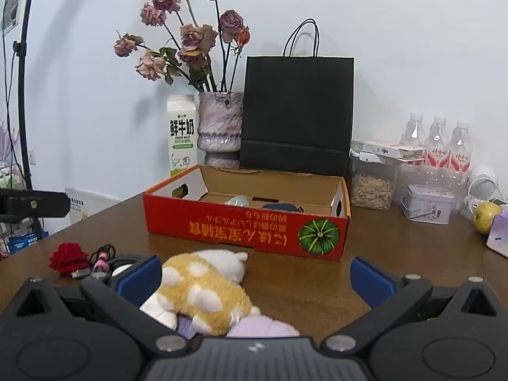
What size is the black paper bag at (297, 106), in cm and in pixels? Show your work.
Real size ≈ 25.7 cm
Edges: (293, 171), (301, 56)
Apparent size = √((301 - 293)² + (171 - 56)²) = 115 px
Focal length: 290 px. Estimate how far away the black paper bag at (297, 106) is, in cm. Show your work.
Depth = focal length · real size / apparent size = 290 · 25.7 / 115 = 64.8 cm
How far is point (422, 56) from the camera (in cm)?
56.4
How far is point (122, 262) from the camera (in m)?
0.359
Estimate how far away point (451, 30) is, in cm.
51.1
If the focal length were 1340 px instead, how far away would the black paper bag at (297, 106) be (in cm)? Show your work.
Depth = focal length · real size / apparent size = 1340 · 25.7 / 115 = 299.5 cm
